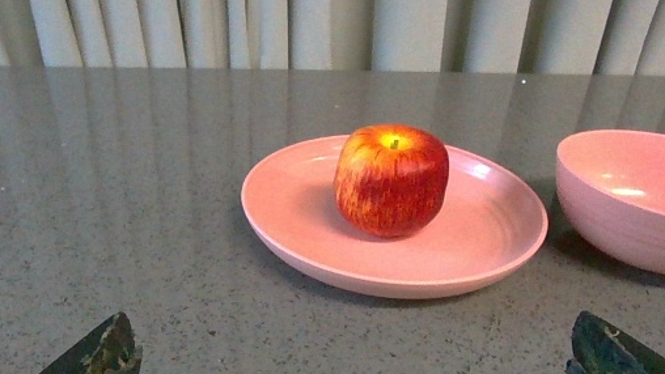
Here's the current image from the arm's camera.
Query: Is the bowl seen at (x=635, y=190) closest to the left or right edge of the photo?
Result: right
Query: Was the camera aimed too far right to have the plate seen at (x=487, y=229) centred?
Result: no
